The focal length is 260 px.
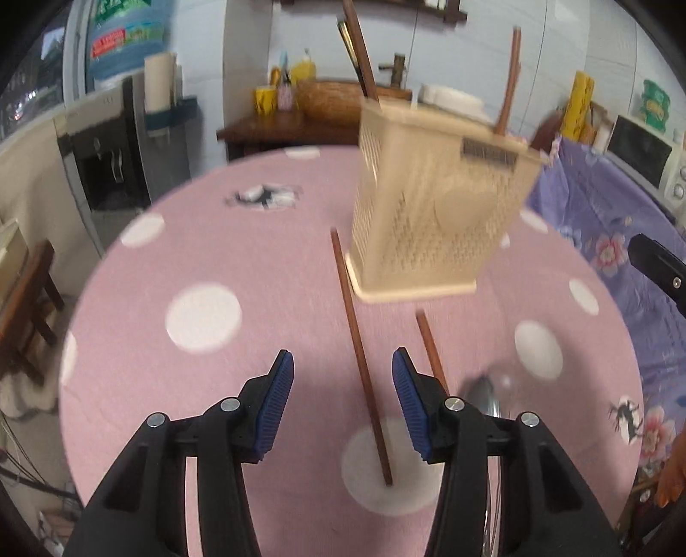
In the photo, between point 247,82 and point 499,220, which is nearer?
point 499,220

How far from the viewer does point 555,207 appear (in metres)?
0.652

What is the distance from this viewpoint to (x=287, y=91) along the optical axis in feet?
2.554

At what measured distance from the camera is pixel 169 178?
2.182 feet

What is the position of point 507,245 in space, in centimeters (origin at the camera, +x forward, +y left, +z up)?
(32.5, -23.8, 6.1)

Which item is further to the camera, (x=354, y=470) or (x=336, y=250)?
(x=336, y=250)

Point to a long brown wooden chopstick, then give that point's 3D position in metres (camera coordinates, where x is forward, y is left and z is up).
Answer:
(358, 356), at (0.192, -0.011, -0.051)

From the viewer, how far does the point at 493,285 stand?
0.263 metres

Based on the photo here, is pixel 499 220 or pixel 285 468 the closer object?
pixel 285 468

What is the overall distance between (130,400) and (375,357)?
0.196m

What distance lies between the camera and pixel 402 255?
0.195 meters

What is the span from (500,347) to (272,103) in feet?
3.442

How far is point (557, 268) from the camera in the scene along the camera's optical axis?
0.312 meters

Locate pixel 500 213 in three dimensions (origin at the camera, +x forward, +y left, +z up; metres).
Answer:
(0.177, -0.125, 0.059)

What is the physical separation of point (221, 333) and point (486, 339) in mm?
228

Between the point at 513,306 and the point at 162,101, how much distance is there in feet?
2.731

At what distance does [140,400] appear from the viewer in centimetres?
13.8

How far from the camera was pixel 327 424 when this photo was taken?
15.4 centimetres
